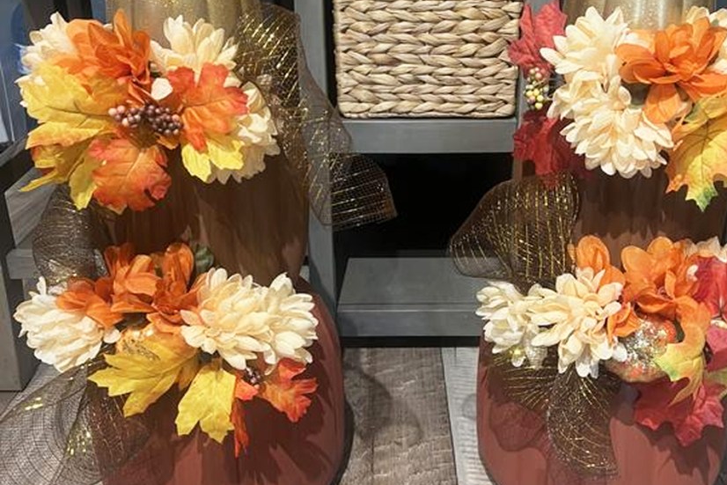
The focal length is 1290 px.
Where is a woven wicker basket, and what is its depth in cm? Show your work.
Location: (426, 29)
Opposite edges: (334, 40), (517, 17)
Apparent size = √((517 - 334)² + (40 - 17)²) = 184 px
True size ≈ 25.8 cm
Depth = focal length × true size / apparent size = 1290 × 25.8 / 184 = 180.9 cm
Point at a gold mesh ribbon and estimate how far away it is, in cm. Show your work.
Location: (525, 260)
Opposite edges: (507, 181), (583, 472)
Apparent size = √((583 - 507)² + (472 - 181)²) = 301 px
True size ≈ 37.0 cm
Depth = focal length × true size / apparent size = 1290 × 37.0 / 301 = 158.6 cm
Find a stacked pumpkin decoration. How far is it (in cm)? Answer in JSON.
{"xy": [169, 253], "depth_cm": 152.2}
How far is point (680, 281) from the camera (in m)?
1.521
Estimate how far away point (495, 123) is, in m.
1.864
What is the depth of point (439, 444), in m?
1.824
